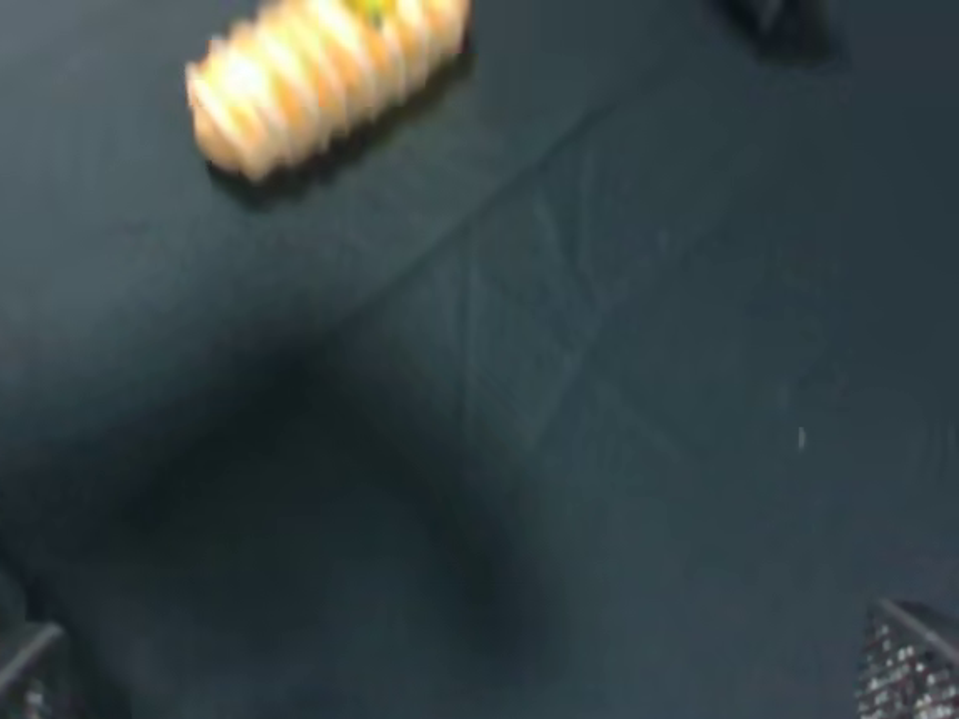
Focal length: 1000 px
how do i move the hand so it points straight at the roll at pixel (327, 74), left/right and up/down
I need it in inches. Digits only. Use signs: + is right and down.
[-1.8, -1.5]
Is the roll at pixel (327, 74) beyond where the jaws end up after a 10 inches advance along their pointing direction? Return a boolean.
true
